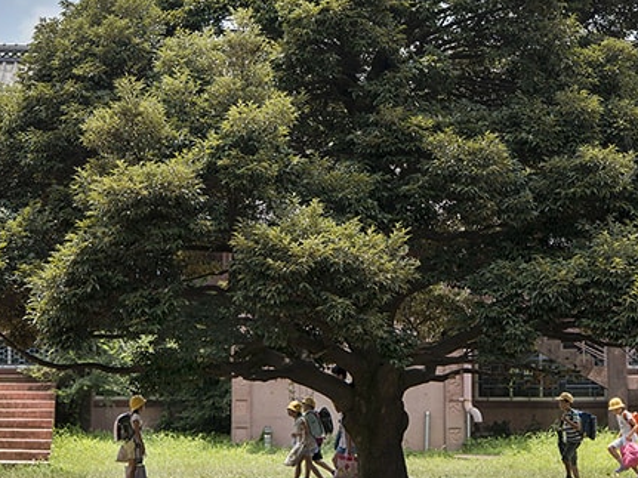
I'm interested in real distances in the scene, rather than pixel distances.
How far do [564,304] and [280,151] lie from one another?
131 inches

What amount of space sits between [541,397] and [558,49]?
12893 mm

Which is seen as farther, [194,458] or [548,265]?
[194,458]

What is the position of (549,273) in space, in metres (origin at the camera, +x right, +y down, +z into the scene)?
(2.39, 0.35, 14.13)

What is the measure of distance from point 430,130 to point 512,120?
3.61 feet

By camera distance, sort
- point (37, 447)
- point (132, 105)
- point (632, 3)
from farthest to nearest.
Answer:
1. point (37, 447)
2. point (632, 3)
3. point (132, 105)

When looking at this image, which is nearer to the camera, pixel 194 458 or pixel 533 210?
pixel 533 210

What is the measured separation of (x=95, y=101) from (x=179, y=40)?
3.88 ft

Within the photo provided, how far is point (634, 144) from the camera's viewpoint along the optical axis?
617 inches

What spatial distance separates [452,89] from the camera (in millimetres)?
16349

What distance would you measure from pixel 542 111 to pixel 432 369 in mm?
3504

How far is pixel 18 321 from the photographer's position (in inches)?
649

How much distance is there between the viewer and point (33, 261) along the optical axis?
48.9ft

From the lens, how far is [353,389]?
53.7ft

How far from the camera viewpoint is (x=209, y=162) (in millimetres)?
13912

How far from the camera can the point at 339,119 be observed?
15938 mm

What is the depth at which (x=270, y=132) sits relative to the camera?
45.9 ft

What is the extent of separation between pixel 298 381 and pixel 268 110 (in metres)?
3.77

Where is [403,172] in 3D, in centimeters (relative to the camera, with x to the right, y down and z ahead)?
(94, -74, 1525)

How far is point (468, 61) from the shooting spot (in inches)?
649

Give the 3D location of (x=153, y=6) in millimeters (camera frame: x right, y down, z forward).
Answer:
(-1963, -2753, 16232)

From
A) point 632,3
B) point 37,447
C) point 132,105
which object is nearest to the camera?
point 132,105
